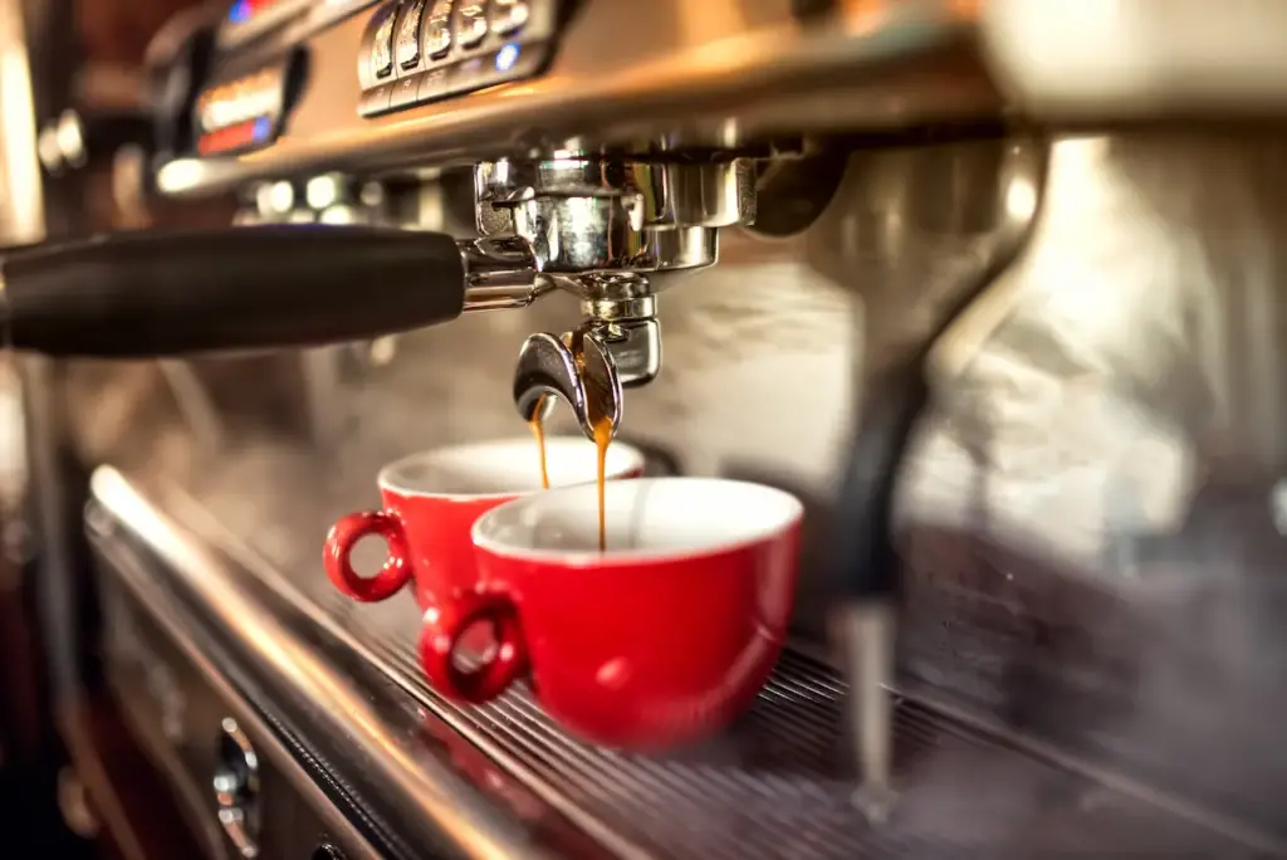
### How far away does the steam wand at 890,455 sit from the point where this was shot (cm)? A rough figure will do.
~50 cm.

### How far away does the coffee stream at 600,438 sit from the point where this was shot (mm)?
~477 mm.

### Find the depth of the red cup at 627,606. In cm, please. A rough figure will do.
~43 cm.

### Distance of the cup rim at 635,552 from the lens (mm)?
~437 mm.

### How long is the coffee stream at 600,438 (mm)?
~59 mm.

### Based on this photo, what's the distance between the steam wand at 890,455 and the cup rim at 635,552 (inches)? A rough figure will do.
~4 in.

